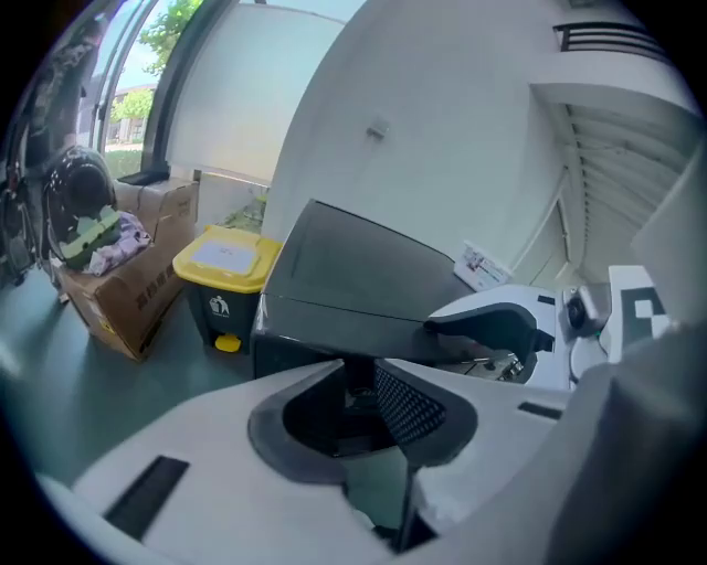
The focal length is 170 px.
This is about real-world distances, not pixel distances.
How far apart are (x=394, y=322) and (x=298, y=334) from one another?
0.08 meters

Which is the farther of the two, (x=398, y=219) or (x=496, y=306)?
(x=398, y=219)

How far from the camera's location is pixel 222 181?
859 mm

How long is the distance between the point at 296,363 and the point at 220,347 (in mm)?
845

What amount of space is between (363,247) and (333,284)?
0.14m

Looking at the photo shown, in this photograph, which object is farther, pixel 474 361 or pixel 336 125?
pixel 336 125

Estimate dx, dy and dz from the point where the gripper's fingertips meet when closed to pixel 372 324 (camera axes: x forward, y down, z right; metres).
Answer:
(0.026, -0.015, 0.006)

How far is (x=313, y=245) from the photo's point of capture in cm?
20.1

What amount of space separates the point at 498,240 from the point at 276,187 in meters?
1.68

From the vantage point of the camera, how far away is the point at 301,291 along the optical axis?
12.5 centimetres

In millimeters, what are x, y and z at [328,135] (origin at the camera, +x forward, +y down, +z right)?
(592, -637, -119)

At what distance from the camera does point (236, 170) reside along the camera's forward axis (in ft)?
2.66

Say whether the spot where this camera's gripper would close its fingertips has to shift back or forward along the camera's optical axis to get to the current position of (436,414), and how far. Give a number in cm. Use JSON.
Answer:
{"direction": "back", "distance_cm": 6.0}

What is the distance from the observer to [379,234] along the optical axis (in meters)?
0.42

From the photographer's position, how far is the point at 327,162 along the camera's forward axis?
2.177 feet

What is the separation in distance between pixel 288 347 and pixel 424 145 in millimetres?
1012

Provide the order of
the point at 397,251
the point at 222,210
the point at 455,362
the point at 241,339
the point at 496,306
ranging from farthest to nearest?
the point at 222,210, the point at 241,339, the point at 397,251, the point at 455,362, the point at 496,306

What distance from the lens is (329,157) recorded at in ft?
2.14

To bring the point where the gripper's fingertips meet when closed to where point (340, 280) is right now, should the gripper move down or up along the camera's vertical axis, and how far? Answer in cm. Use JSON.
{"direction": "up", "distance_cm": 5.2}

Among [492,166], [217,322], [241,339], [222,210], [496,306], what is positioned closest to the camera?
[496,306]

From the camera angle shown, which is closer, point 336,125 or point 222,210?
point 336,125

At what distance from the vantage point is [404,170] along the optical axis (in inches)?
29.30

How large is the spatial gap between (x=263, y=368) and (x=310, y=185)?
799 millimetres

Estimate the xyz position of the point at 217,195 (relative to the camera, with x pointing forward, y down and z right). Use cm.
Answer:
(89.9, -59.2, -97.8)

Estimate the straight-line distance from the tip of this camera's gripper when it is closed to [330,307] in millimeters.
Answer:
45

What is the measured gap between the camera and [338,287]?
0.499 feet

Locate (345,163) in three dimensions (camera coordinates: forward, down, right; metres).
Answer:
(0.683, -0.539, -0.049)
